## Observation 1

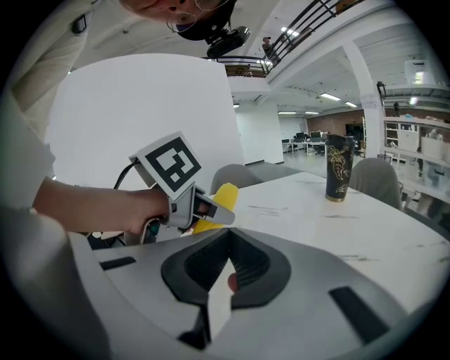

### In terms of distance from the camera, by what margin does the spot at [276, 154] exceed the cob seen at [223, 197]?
approximately 418.9 centimetres

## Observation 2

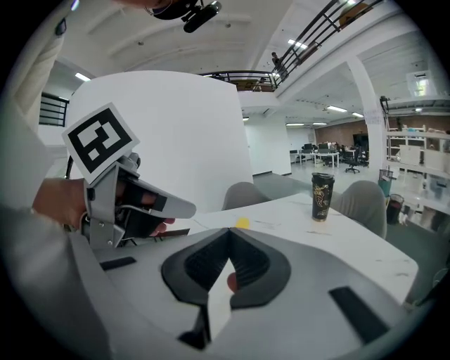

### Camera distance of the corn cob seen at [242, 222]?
approximately 40.0 centimetres

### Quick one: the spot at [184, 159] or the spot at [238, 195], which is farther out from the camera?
the spot at [184, 159]

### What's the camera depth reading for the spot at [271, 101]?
approximately 272.5 centimetres

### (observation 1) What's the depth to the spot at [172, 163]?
approximately 11.4 centimetres

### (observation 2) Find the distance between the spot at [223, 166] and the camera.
approximately 139.1 centimetres

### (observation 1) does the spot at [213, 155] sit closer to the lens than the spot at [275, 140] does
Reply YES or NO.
YES

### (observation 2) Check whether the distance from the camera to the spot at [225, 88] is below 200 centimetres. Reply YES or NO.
YES

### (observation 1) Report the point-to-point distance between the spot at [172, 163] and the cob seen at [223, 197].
approximately 14.6 centimetres

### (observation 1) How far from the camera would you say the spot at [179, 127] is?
approximately 107.3 centimetres

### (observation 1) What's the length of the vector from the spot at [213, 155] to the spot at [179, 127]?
approximately 50.1 centimetres

